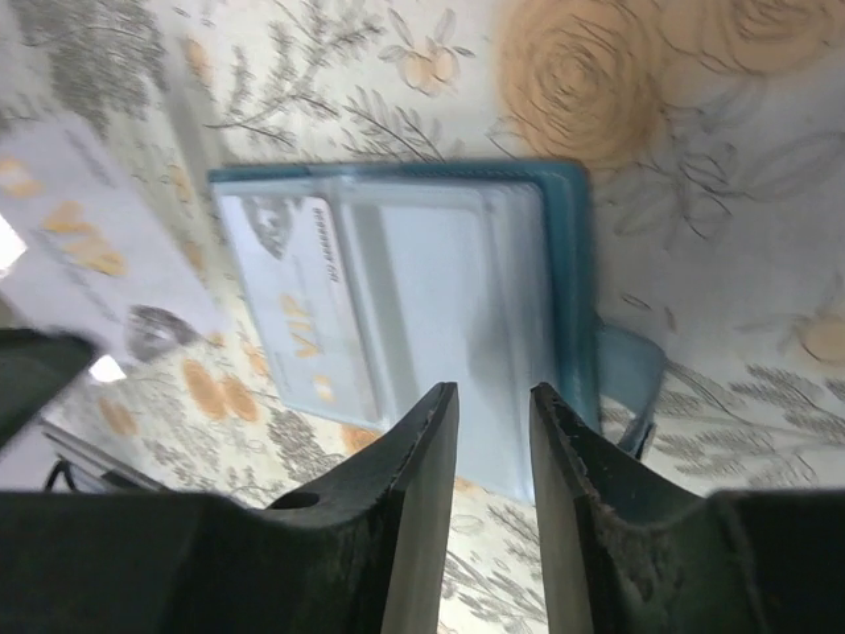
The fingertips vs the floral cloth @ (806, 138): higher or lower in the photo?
Lower
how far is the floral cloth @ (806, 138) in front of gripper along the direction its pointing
Approx. 1.2 centimetres
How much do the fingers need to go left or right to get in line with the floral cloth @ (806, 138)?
Right by 5.8 centimetres
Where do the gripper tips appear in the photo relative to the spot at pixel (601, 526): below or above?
Above
